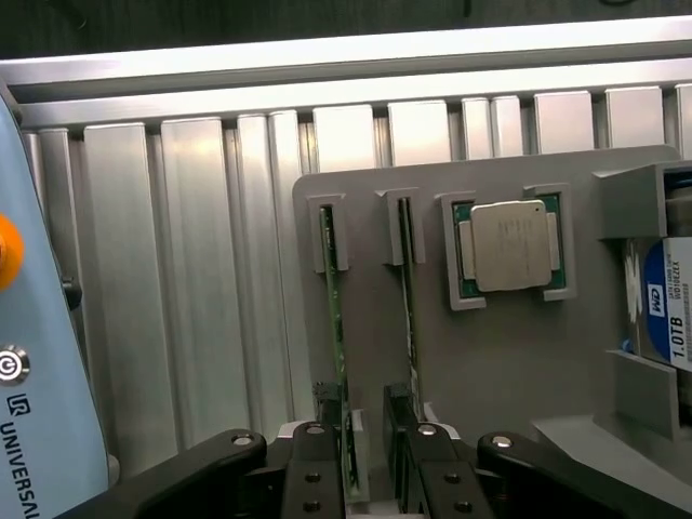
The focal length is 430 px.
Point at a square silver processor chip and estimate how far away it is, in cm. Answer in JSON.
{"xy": [510, 229], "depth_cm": 20.8}
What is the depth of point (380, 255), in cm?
22.0
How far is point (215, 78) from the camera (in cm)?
22.6
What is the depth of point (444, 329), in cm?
22.2
